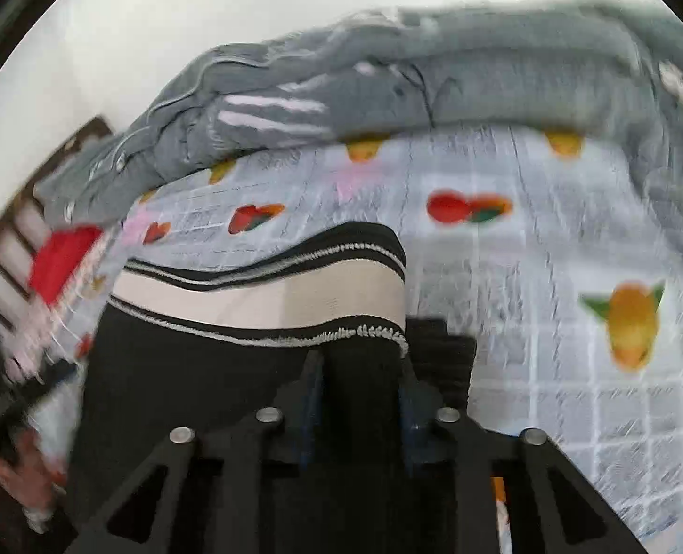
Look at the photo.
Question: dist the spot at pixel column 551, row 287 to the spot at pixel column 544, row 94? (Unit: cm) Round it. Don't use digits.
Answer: twenty-one centimetres

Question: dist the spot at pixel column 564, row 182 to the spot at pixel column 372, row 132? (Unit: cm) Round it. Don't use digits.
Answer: twenty-two centimetres

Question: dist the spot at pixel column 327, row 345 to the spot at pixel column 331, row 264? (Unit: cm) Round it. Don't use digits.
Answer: five centimetres

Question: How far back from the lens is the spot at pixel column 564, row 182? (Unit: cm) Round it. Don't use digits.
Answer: twenty-two centimetres

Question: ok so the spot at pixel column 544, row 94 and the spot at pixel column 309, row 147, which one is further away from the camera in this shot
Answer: the spot at pixel column 309, row 147

